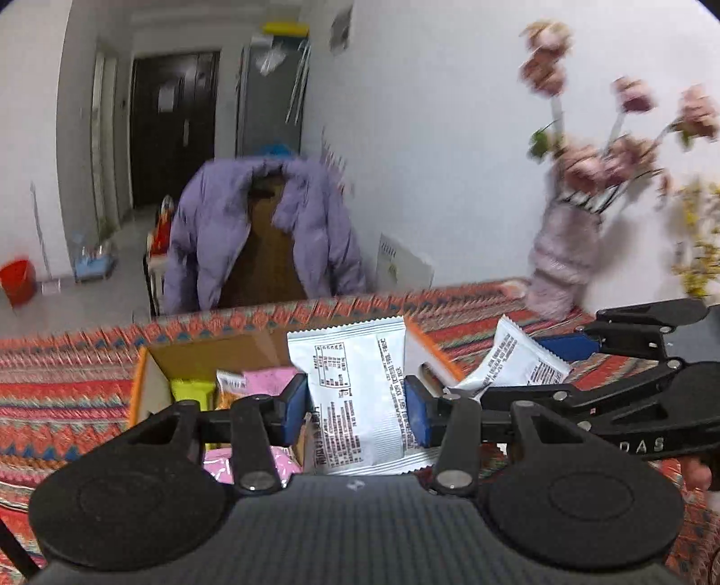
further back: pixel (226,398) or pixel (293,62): Pixel (293,62).
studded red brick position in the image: Not found.
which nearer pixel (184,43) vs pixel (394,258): Pixel (394,258).
